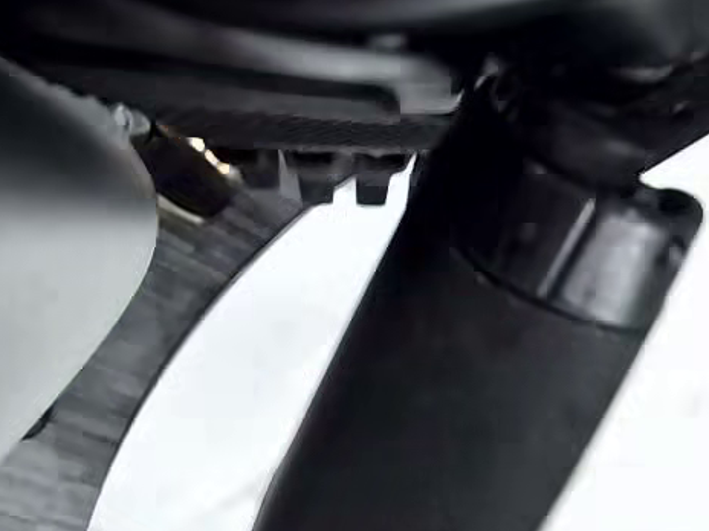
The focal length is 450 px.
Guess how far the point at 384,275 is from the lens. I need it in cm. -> Maybe 7.7 cm.
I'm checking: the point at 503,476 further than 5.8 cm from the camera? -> yep
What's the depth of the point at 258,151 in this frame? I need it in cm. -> 9.3 cm, roughly.
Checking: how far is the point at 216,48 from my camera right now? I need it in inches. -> Approximately 2.0 in.
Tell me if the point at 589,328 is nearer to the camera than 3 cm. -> nope
